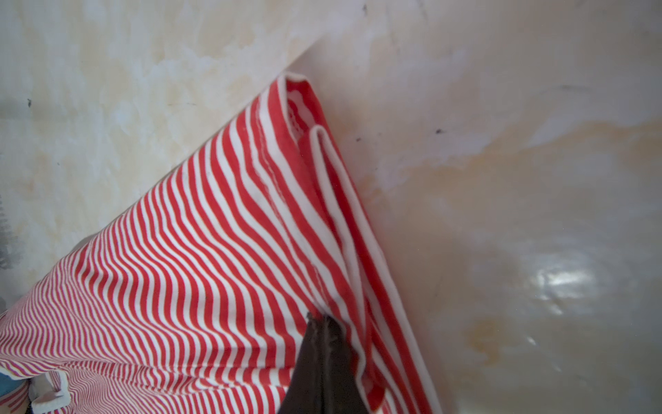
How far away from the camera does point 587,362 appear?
6.3 cm

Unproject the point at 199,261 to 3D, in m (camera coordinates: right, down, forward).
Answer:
(-0.063, 0.031, 0.119)

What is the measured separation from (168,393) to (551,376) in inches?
8.01

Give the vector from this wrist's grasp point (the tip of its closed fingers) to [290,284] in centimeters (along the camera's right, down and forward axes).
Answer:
(-1.2, -1.6, 0.3)

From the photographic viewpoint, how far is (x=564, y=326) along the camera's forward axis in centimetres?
6.4

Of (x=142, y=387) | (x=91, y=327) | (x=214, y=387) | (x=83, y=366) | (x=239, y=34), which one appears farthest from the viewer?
(x=83, y=366)

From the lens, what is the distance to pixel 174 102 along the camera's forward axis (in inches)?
4.68

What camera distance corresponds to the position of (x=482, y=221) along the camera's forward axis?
0.068 metres

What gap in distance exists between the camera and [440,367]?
8.1 centimetres

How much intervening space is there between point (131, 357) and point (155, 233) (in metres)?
0.112

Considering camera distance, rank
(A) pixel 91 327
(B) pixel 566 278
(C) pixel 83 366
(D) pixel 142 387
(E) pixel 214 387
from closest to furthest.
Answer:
(B) pixel 566 278 < (E) pixel 214 387 < (D) pixel 142 387 < (A) pixel 91 327 < (C) pixel 83 366

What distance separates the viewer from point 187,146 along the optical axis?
0.391 feet

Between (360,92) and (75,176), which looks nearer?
(360,92)

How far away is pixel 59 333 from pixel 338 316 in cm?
32.6

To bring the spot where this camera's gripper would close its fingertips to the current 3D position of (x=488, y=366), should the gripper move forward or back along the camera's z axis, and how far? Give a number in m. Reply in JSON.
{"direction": "back", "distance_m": 0.021}

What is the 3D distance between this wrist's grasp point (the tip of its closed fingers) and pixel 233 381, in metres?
0.069

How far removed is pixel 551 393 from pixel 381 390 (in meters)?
0.050

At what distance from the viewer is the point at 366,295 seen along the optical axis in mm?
86

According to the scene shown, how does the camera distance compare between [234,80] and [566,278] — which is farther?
[234,80]

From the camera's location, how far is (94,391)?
228 mm

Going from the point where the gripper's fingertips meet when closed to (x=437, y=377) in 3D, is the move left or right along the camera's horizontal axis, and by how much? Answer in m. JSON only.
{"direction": "right", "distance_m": 0.042}

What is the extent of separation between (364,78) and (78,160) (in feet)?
0.749

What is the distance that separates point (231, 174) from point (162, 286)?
0.296 ft

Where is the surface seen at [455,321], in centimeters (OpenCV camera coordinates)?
(4.4, 3.8, 7.6)

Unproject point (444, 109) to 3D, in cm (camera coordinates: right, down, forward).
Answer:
(3.6, -2.4, 6.7)

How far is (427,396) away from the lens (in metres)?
0.084

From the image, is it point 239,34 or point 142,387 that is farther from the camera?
point 142,387
